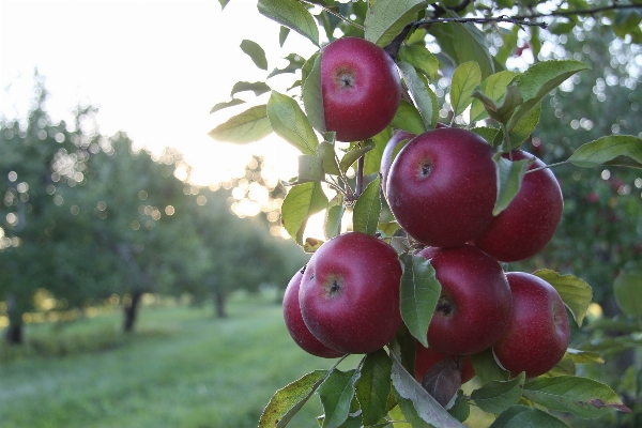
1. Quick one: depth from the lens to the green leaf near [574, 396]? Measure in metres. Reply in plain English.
The estimated depth of the green leaf near [574, 396] from the camera is 0.495 m.
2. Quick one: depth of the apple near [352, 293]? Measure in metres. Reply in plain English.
The estimated depth of the apple near [352, 293] from the camera is 0.473 m.
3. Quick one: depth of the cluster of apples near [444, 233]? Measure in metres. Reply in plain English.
The estimated depth of the cluster of apples near [444, 233] from the camera is 0.477 m.
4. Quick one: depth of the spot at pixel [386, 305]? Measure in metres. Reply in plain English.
The estimated depth of the spot at pixel [386, 305] from the camera is 0.475 m.
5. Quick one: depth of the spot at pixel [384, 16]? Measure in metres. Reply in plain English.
The estimated depth of the spot at pixel [384, 16] from the camera is 0.497 m.
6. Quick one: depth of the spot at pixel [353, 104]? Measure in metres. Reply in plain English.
The estimated depth of the spot at pixel [353, 104] from the camera is 0.490 m.
